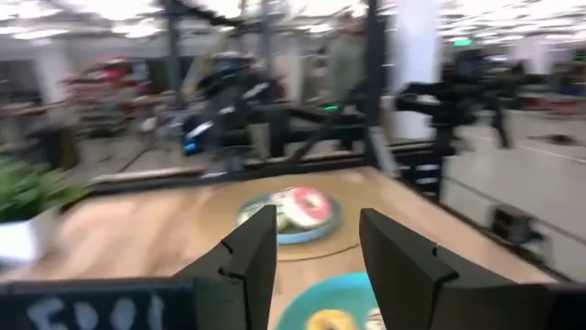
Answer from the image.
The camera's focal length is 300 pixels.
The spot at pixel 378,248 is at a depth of 8.8 centimeters.
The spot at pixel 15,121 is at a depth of 280.5 centimeters.
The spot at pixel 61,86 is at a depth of 289.1 centimeters.
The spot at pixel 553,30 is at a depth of 231.0 centimeters.
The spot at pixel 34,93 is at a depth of 284.6 centimeters.
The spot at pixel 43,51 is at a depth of 278.8 centimeters.
